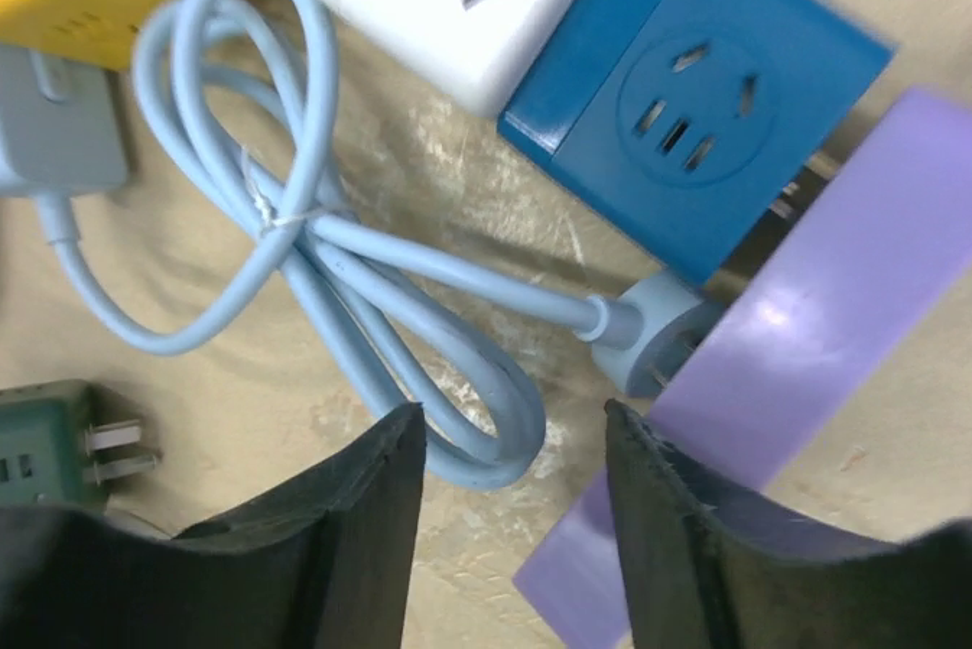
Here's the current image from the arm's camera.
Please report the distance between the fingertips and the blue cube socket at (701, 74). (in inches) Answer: 3.4in
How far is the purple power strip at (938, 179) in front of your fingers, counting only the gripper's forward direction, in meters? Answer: 0.018m
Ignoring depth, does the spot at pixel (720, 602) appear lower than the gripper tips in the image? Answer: Yes
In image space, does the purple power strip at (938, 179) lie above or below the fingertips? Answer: Above
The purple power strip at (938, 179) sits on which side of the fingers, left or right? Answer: Right
